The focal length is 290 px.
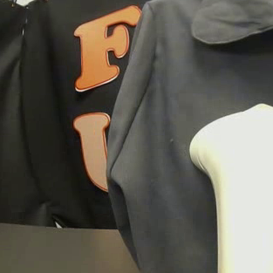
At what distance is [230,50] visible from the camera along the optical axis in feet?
0.874

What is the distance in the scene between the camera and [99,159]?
1.207m

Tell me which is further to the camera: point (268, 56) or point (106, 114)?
point (106, 114)

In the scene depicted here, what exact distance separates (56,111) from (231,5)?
1.192 m

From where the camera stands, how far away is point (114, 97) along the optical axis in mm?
1167

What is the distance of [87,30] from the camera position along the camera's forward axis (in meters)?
1.265

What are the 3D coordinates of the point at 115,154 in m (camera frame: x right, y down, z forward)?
(-0.020, 0.018, 0.262)

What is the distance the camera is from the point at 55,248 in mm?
553

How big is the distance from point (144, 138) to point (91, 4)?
1281 mm

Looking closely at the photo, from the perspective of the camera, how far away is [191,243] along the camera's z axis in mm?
252

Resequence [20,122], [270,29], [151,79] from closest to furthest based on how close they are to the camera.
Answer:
[270,29]
[151,79]
[20,122]

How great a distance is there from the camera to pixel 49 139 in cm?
134.0

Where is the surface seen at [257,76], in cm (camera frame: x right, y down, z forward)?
(11.1, -6.9, 25.1)

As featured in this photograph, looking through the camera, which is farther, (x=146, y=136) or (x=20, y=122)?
(x=20, y=122)

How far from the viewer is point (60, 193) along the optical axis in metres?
1.338

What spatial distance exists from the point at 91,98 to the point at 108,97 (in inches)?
3.62

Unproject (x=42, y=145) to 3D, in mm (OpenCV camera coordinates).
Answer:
(-469, 38, 1346)

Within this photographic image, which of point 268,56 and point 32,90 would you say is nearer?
point 268,56

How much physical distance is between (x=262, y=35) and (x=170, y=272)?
0.280 m

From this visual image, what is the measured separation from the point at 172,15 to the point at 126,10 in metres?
1.000

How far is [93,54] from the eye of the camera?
1236mm

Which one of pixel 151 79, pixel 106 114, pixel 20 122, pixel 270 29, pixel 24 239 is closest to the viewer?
pixel 270 29

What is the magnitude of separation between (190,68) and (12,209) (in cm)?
118.0
